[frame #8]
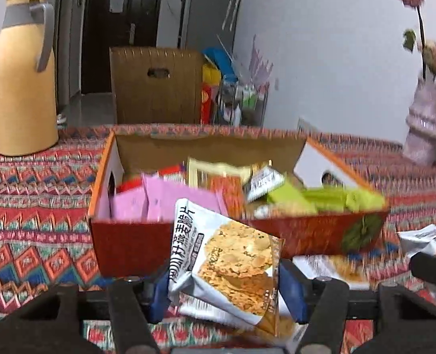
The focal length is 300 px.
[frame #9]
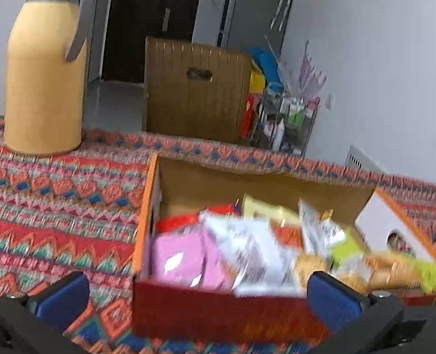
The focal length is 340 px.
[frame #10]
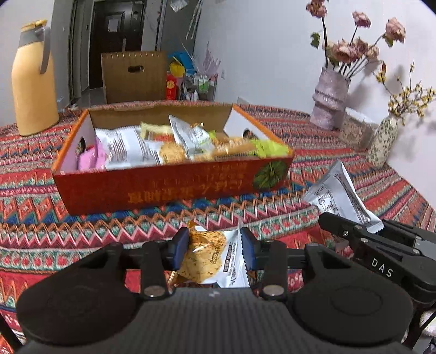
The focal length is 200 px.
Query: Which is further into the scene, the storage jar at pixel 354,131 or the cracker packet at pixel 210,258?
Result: storage jar
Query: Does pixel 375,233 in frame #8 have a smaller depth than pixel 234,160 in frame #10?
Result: No.
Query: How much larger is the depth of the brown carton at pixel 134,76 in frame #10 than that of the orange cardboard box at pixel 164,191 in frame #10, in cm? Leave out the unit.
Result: 71.5
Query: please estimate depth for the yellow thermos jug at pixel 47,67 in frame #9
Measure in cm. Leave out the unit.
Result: 44.7
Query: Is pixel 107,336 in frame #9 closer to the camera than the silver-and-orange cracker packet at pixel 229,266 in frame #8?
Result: No.
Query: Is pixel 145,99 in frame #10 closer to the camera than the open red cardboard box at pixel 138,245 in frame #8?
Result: No.
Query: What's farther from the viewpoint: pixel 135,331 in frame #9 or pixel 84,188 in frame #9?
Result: pixel 84,188 in frame #9
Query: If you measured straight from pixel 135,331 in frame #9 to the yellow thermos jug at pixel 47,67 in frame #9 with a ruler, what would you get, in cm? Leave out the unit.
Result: 39.8
